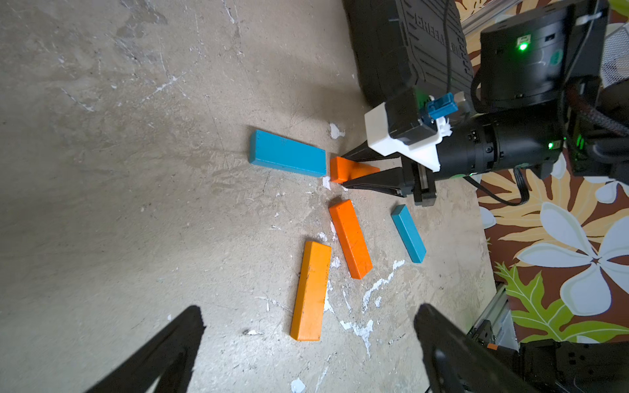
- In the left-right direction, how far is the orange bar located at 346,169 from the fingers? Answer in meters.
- right 0.043 m
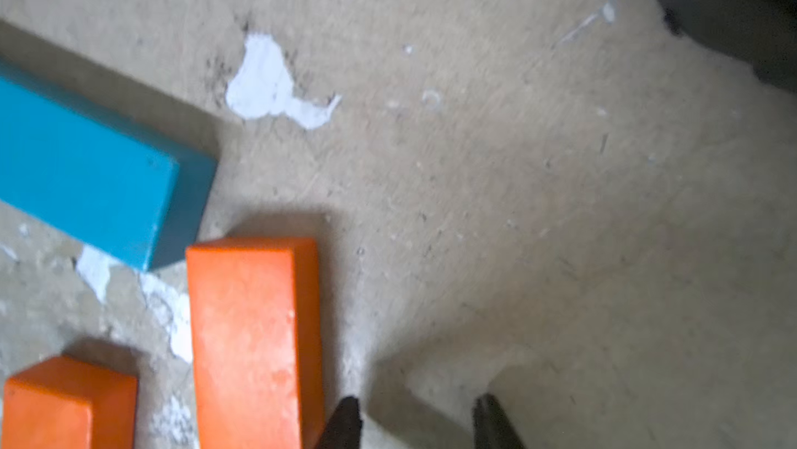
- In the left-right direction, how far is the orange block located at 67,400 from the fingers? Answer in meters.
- left 0.095 m
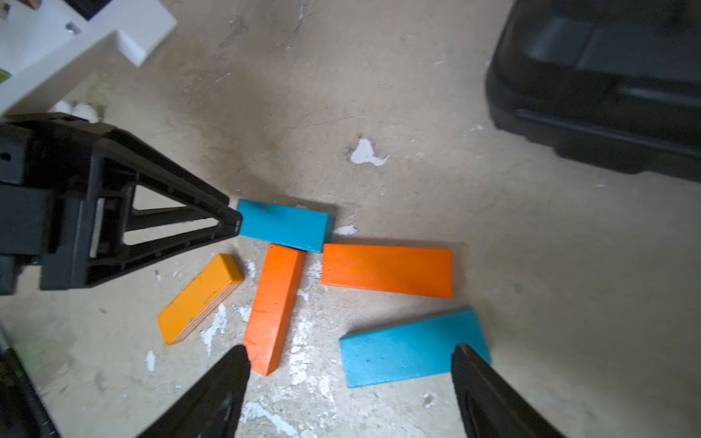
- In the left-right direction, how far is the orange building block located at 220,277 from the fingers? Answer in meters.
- left 0.111 m
